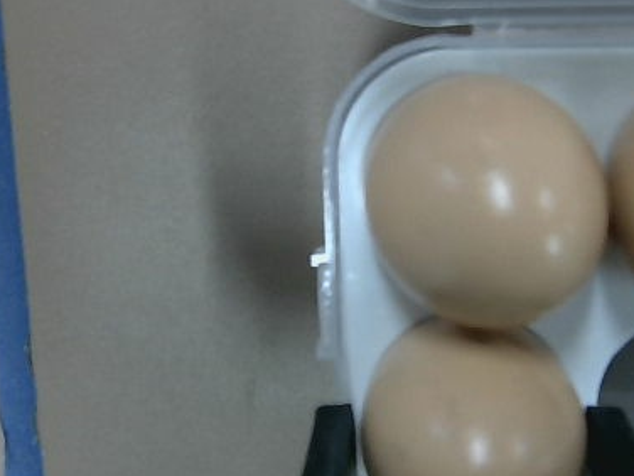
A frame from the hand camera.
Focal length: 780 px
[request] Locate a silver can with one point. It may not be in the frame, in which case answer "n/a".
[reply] n/a
